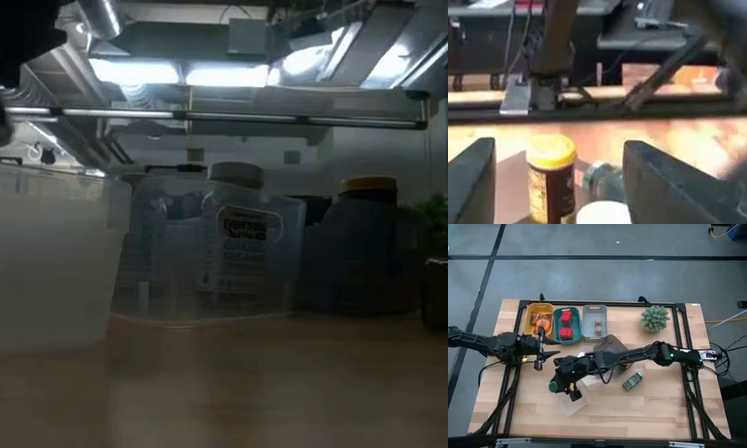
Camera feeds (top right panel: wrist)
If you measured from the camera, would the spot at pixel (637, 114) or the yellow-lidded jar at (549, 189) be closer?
The yellow-lidded jar at (549, 189) is closest.
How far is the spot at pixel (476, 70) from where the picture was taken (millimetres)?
Estimated at 1160mm.
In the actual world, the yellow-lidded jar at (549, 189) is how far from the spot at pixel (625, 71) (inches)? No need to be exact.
They're about 26in apart.
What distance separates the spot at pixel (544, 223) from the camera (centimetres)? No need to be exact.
I'd say 43cm.
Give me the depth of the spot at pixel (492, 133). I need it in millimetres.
Roughly 705mm.
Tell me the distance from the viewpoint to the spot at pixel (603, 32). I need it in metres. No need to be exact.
Its depth is about 1.08m.
